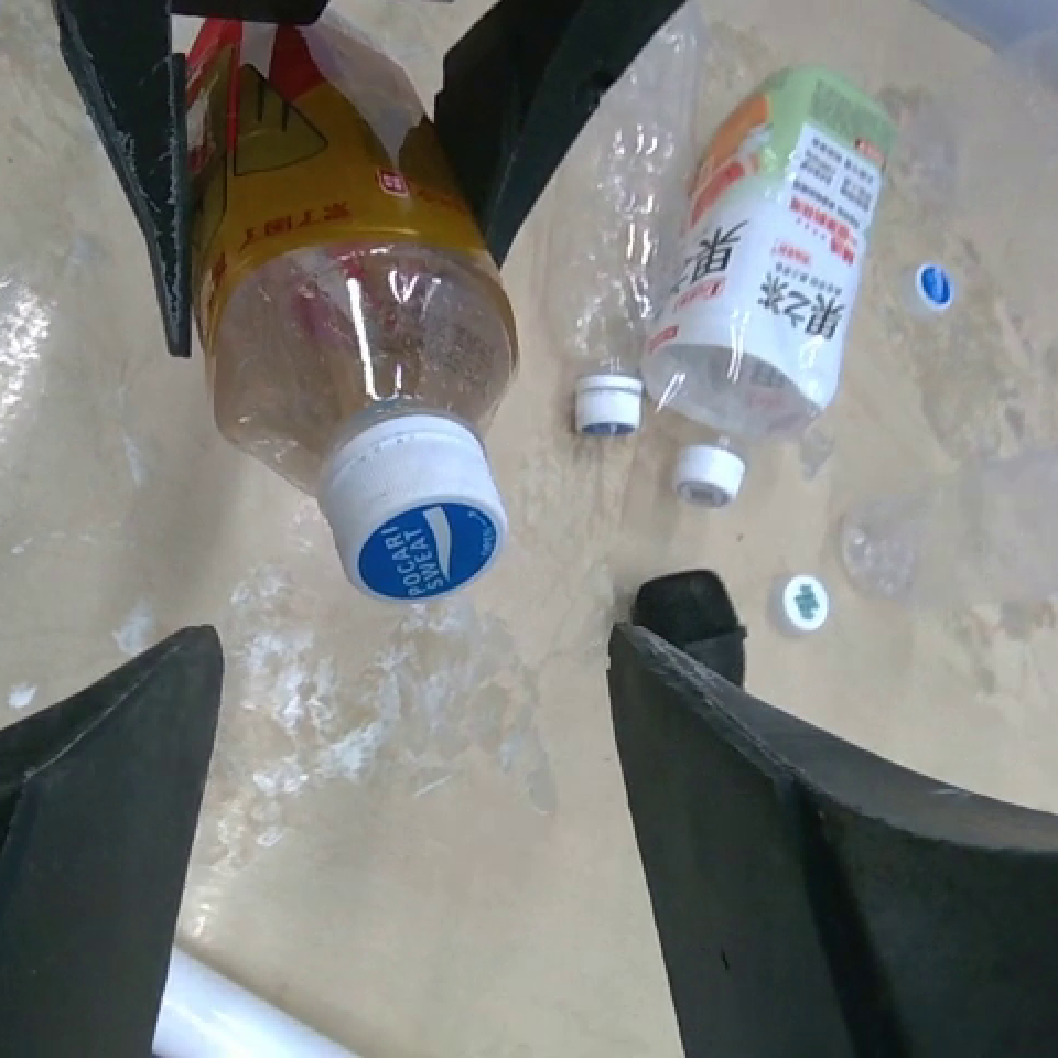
Which horizontal direction in the camera image points from the bottle seen at (743, 358) toward the white cap seen at (411, 501): right or left?
left
Suppose we store range-from-camera for the white cap seen at (411, 501) and the bottle seen at (743, 358). Which gets the maximum of the two ranges, the bottle seen at (743, 358) or the white cap seen at (411, 501)?
the bottle
Counting the white cap seen at (411, 501) and the bottle seen at (743, 358), how many lie further right in the image than the bottle seen at (743, 358): none or one?
none
Using a heat-style depth colormap where near is light and far is dark, would the bottle seen at (743, 358) or the white cap seen at (411, 501) be the lighter patch? Answer the bottle seen at (743, 358) or the white cap seen at (411, 501).
the white cap
